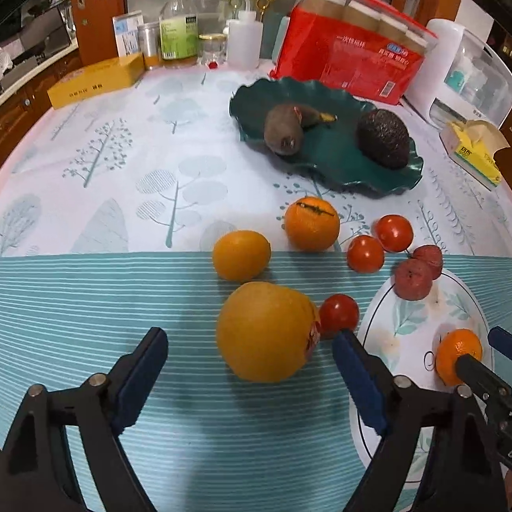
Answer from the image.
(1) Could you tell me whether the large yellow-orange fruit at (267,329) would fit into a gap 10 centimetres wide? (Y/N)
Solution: Y.
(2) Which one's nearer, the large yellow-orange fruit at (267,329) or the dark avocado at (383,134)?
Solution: The large yellow-orange fruit.
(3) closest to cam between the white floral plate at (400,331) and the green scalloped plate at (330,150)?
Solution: The white floral plate.
